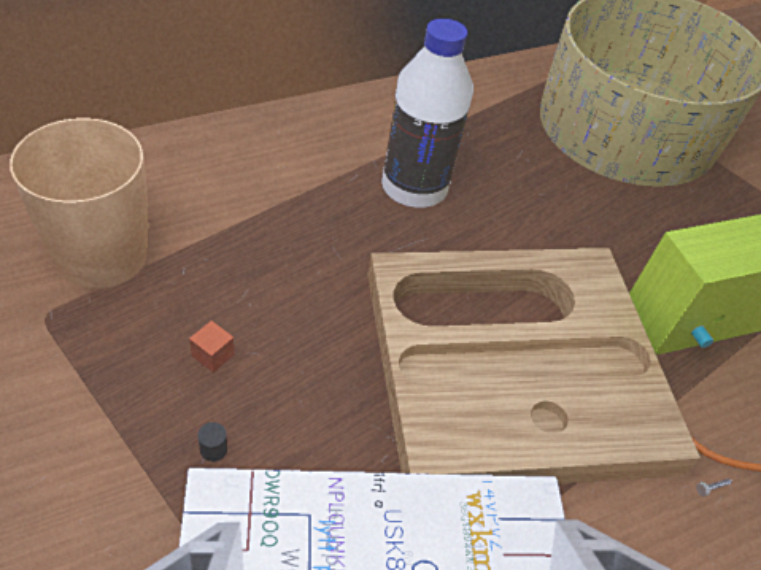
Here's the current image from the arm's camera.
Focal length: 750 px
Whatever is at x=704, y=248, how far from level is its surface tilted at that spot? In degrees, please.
0°

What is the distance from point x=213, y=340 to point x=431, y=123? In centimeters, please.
24.3cm

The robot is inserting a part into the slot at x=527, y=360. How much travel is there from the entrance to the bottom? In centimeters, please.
1.3cm

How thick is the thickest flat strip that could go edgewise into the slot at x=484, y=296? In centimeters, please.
5.3cm

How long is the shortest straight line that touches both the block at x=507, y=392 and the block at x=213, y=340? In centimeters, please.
10.9cm

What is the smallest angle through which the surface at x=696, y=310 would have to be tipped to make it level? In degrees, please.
90°

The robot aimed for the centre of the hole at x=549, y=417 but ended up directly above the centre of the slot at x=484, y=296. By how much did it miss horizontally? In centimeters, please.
11.0cm

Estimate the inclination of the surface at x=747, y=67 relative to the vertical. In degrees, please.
0°

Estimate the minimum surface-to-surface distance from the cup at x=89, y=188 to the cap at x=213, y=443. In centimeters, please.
15.2cm

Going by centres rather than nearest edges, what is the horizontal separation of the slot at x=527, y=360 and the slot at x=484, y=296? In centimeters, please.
6.3cm

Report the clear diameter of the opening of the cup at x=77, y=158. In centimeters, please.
8.6cm

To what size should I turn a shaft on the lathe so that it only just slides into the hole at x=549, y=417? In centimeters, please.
2.6cm

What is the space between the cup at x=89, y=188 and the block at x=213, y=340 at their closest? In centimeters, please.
8.4cm

